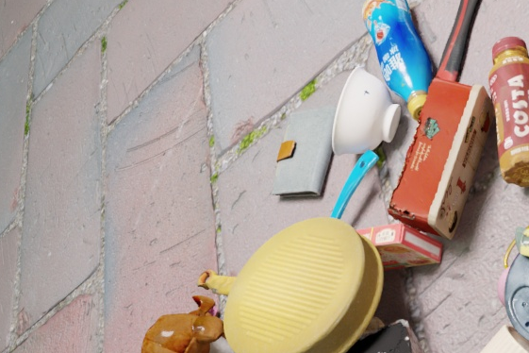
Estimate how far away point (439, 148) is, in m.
0.948
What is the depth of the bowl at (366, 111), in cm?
111.3
